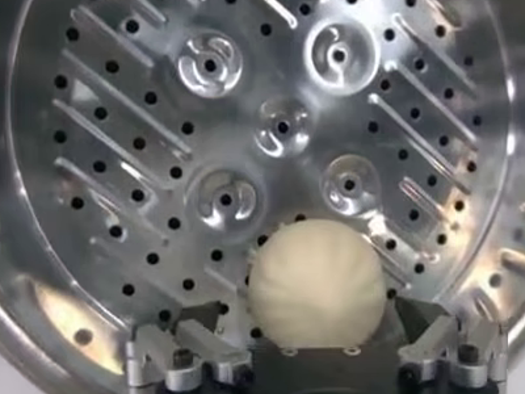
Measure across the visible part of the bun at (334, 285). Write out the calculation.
Actual span ≈ 7.9 cm
Opposite edges: (248, 287), (386, 284)
Apparent span = √((386 − 248)² + (287 − 284)²) = 138 px
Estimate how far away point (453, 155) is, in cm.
25.4
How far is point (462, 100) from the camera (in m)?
0.25
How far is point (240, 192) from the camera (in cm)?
24.2
